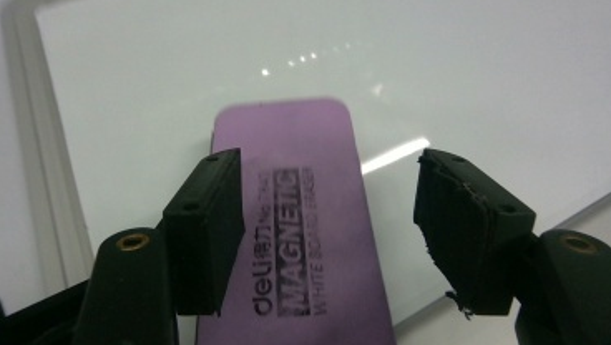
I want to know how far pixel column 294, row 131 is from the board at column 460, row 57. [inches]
~4.6 inches
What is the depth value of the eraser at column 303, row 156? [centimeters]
12.6 centimeters.
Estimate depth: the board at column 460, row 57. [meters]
0.194 meters, roughly.
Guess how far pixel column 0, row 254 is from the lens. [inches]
5.6 inches.
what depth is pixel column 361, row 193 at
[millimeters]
Roughly 114 millimeters from the viewpoint.
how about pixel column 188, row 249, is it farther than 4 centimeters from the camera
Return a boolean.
True
